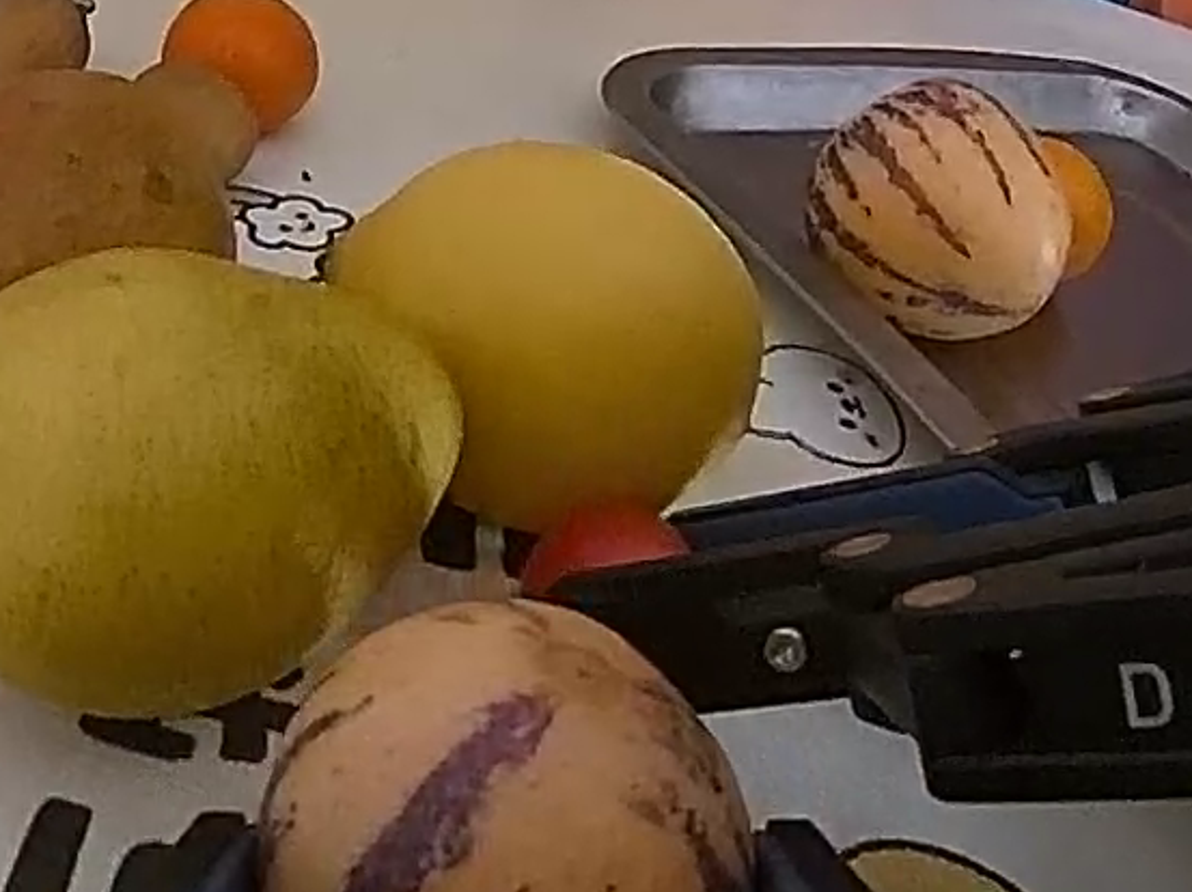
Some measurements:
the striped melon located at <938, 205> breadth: 51mm
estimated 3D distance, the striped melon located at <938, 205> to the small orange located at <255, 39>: 141mm
